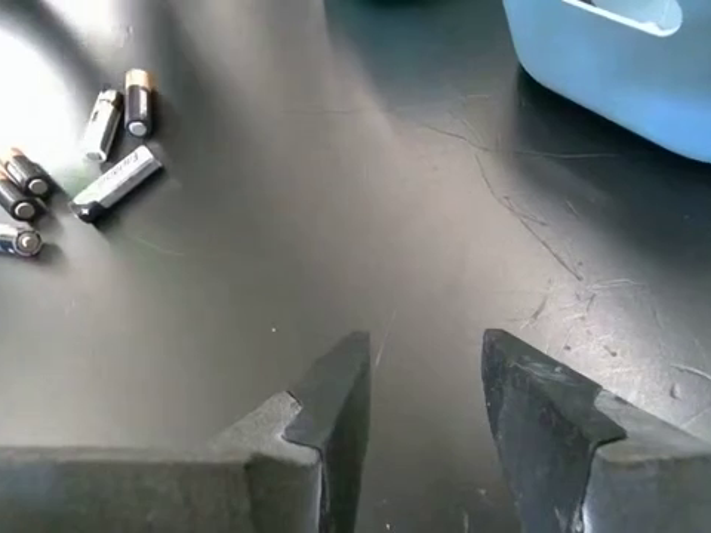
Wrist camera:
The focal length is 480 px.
how far behind point [662, 178], depth-wise, is point [193, 298] in cm? Leave out the unit.
4.5

How far apart are point [593, 176] and point [193, 298] in real space, point to point in cm? Leave out the unit.
17.3

Measure how far point [668, 407] and point [379, 293] are from each other. (Unit: cm) Leave out the unit.
10.1

Camera-to-point [433, 271] range in cm? Leave out the unit.
18.2

Is the distance from the camera to point [379, 293] greater than the distance to point [668, 407]? Yes or no?
yes

